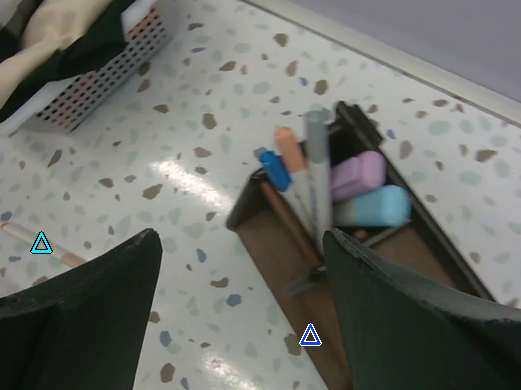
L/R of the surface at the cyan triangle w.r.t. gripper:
left
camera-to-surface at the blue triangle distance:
30cm
